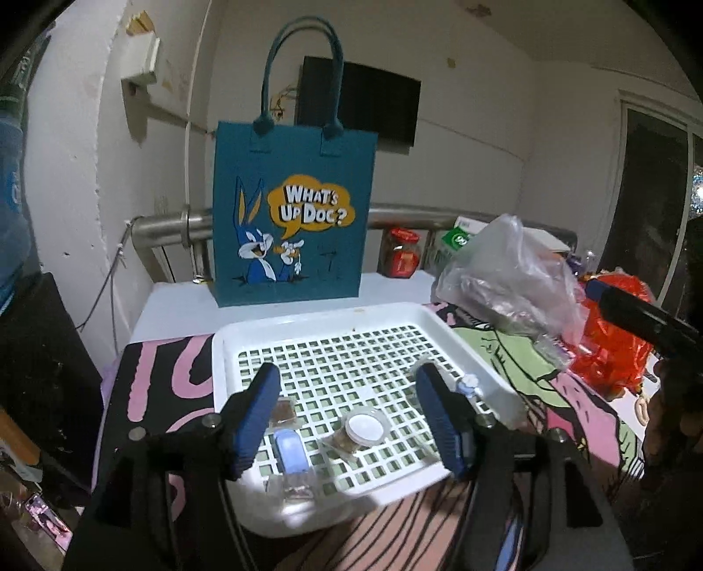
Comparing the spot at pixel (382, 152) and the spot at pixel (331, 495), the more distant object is the spot at pixel (382, 152).
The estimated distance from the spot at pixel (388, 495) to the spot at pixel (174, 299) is 45 cm.
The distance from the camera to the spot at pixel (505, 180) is 201 cm.
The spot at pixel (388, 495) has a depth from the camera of 16 cm.
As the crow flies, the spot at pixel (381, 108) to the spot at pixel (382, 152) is 30 cm.
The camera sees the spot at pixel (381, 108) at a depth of 131 cm.
